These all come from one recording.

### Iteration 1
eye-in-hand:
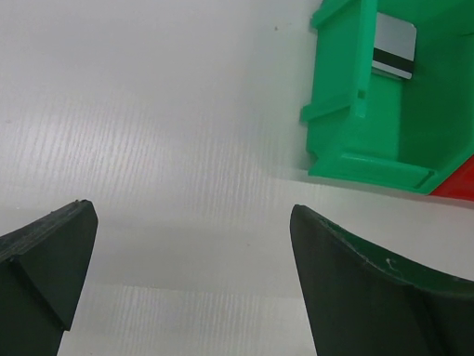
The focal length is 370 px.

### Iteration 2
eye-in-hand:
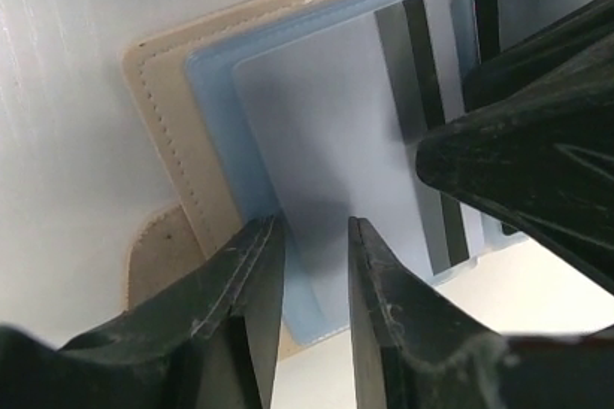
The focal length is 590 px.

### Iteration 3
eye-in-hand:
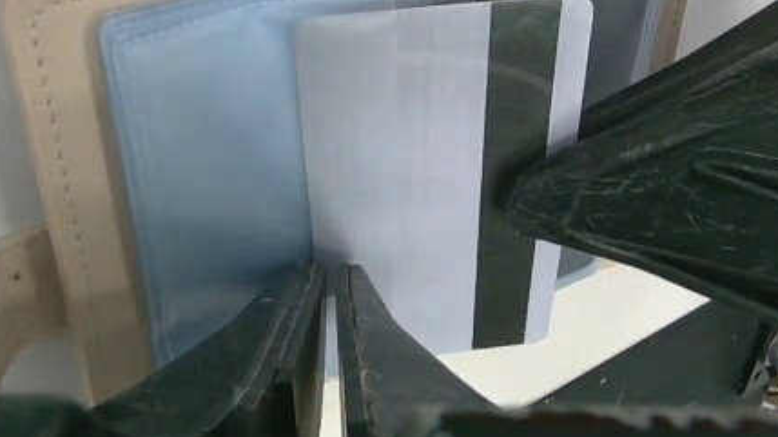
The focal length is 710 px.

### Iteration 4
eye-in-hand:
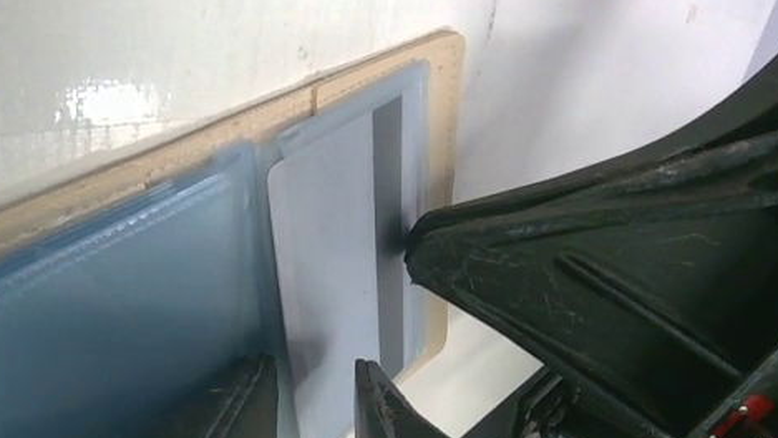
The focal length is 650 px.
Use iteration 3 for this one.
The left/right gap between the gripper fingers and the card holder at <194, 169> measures 22 mm left.
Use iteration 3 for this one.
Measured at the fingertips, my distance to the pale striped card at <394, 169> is 26 mm.
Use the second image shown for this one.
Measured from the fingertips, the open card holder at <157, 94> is 50 mm away.
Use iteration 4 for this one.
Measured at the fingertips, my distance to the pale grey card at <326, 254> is 27 mm.
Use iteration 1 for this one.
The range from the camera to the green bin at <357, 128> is 262 mm.
